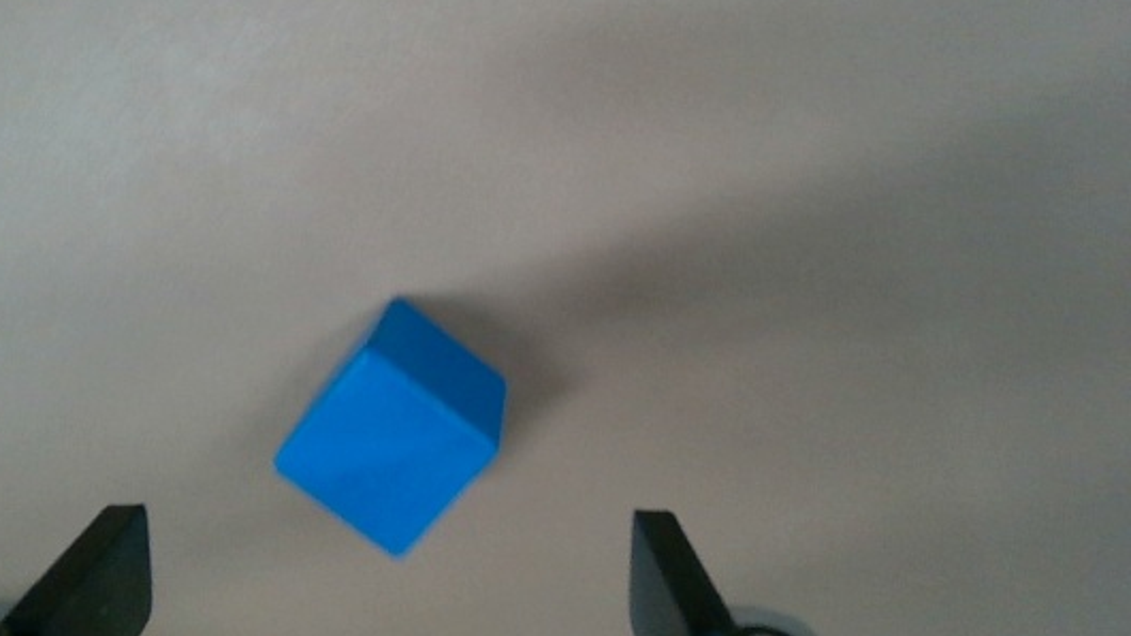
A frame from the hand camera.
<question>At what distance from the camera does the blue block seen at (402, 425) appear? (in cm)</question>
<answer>23 cm</answer>
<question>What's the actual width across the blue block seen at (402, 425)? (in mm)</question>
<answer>48 mm</answer>
